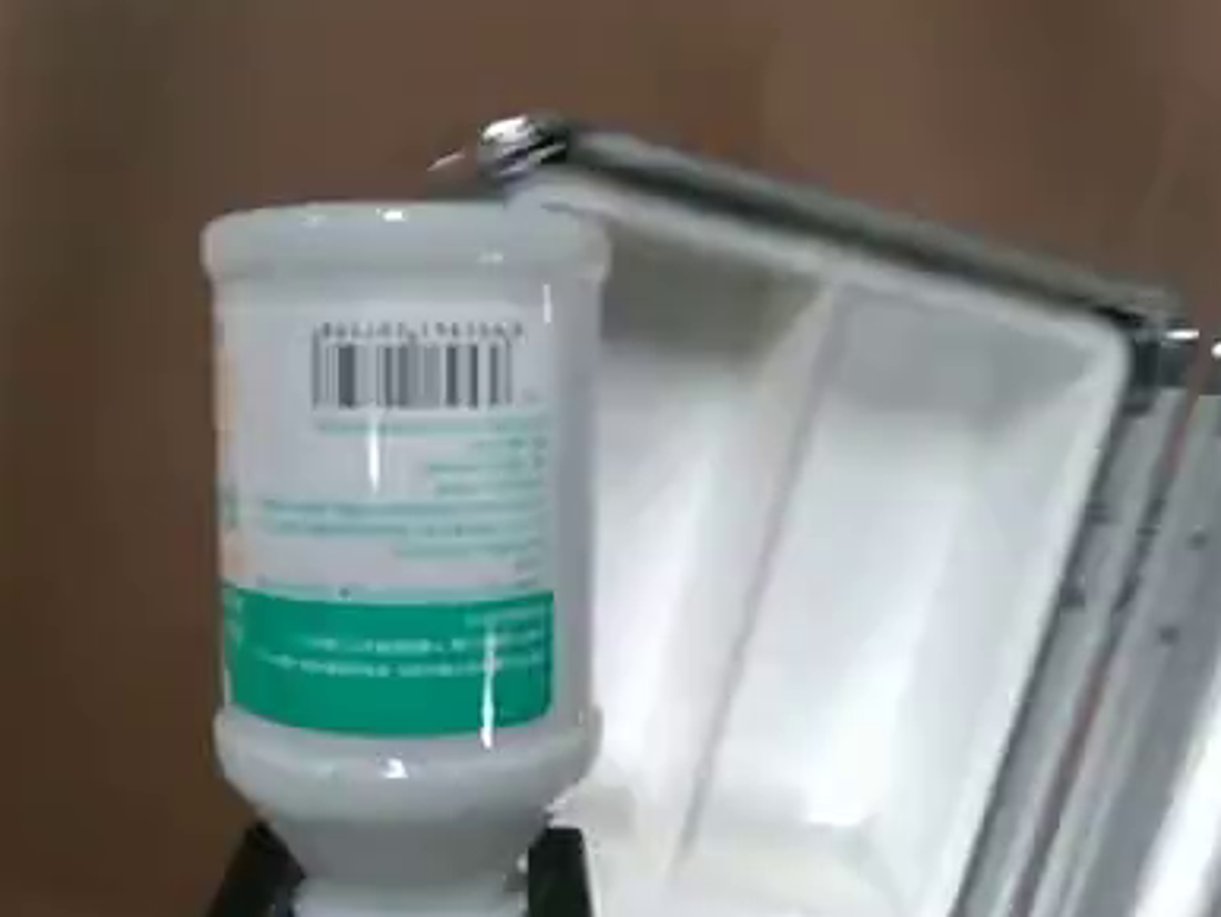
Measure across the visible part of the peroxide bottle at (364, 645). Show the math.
Actual size ≈ 4.0 cm
Edges: (223, 645), (586, 645)
Size in the image = 586 − 223 = 363 px
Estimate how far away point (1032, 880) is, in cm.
27.3
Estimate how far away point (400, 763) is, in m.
0.13
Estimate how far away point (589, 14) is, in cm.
34.4
